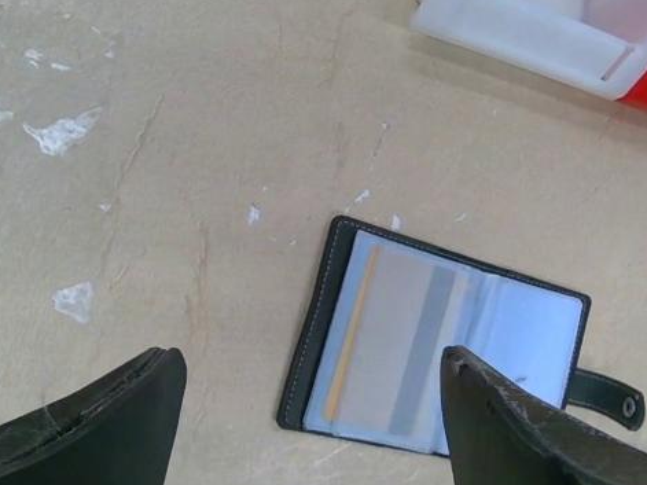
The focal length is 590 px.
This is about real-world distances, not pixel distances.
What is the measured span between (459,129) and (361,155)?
56mm

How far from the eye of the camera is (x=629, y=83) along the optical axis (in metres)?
0.290

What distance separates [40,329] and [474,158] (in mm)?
221

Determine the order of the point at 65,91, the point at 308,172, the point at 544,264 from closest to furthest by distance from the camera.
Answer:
the point at 65,91
the point at 308,172
the point at 544,264

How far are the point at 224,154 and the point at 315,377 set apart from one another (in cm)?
11.0

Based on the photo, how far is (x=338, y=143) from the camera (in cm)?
28.5

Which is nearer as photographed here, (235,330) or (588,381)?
(235,330)

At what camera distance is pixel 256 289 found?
0.898 feet

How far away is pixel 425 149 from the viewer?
0.980 feet

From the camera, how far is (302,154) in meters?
0.280

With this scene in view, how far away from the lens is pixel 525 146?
317 mm

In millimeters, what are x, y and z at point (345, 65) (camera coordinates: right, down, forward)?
(11, -85, 286)

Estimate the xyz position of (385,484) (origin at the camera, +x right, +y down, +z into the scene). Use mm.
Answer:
(31, 123, 294)

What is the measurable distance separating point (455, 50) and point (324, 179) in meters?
0.098

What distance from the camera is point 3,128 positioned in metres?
0.243

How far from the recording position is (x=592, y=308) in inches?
13.03

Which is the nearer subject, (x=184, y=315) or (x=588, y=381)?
(x=184, y=315)

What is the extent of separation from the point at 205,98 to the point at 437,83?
117 millimetres

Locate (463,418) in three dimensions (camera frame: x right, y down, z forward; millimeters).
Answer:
(30, 37, 123)

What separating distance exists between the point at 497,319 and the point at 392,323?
2.33 inches

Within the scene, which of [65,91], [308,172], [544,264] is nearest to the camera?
[65,91]

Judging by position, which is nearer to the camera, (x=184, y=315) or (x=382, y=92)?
(x=184, y=315)

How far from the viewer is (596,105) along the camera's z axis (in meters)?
0.331
